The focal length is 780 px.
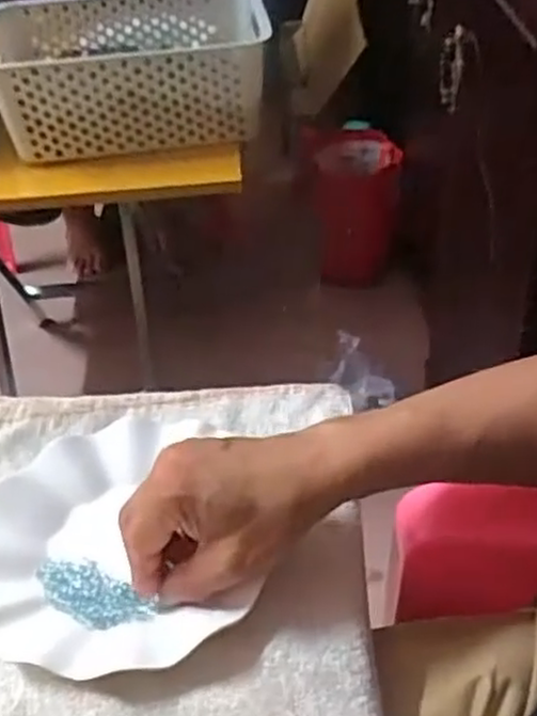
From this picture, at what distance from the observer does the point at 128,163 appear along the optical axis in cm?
93.3

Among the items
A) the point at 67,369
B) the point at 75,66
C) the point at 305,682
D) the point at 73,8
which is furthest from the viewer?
the point at 67,369

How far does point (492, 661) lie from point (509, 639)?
24mm

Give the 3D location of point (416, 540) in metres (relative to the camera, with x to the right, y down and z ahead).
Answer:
(0.094, 0.115, 0.478)

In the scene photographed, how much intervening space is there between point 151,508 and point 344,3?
1.515 meters

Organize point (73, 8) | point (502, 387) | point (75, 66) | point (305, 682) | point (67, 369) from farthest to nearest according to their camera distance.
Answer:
point (67, 369), point (73, 8), point (75, 66), point (502, 387), point (305, 682)

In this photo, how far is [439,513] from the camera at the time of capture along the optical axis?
495mm

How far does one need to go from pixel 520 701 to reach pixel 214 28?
0.870 metres

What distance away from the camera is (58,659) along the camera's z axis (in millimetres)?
406

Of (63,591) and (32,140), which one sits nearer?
(63,591)

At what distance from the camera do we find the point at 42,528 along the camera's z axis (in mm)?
494

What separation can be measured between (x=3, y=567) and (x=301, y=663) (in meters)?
0.187

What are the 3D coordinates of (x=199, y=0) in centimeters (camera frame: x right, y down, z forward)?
(-8.2, -42.9, 99.7)

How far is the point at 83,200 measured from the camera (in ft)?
3.110

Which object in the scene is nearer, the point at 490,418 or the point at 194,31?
the point at 490,418

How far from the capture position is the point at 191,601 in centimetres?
42.9

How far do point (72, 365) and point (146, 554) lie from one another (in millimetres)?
1201

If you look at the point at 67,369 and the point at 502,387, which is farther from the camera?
the point at 67,369

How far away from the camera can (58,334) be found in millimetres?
1537

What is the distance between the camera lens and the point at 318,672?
408 mm

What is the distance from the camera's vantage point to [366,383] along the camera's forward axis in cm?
115.7

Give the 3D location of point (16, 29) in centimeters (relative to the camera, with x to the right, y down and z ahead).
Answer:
(-29.7, -38.6, 98.7)

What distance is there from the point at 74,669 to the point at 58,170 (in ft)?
2.146
